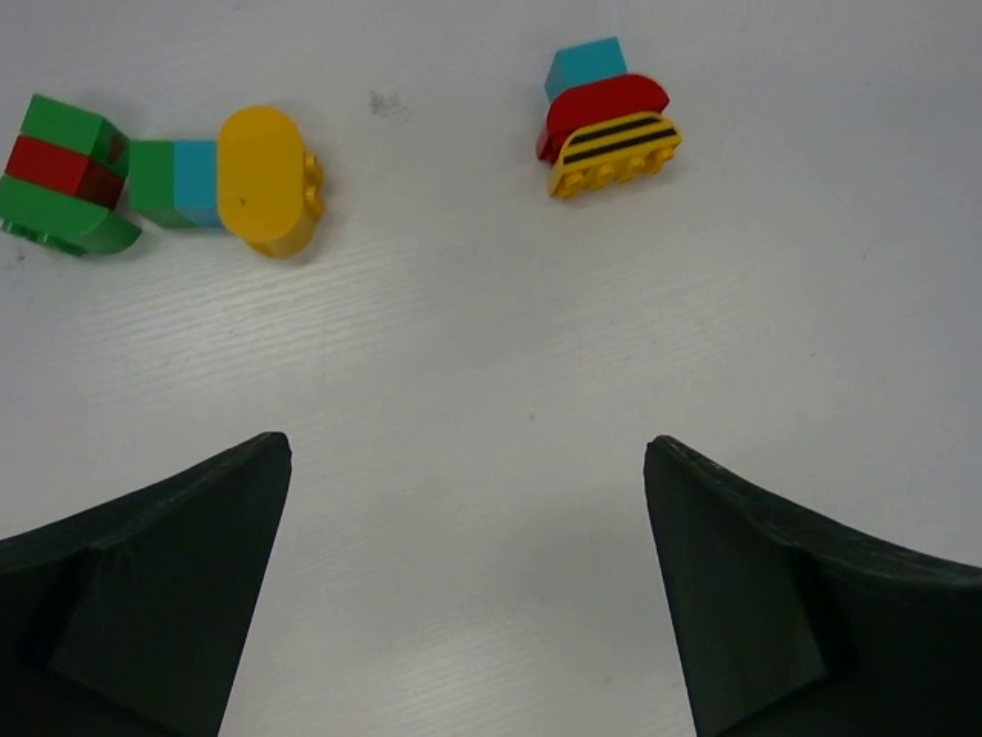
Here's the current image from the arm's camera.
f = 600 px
> Does moving the green brick located at 52,122 to the image centre require decreasing its x-coordinate?
No.
> If the green lego located at 66,223 is the target, which direction of camera turn would correct the aim, right or left?
Left.
> Suppose the green brick located at 52,122 stays put and the teal block located at 591,62 is blown toward it. Would the teal block located at 591,62 drift to the right in the photo?
No.
> If someone named the wrong side of the teal block located at 591,62 for the green lego located at 66,223 from the camera's view, which side would a correction say: right or left?
Left.
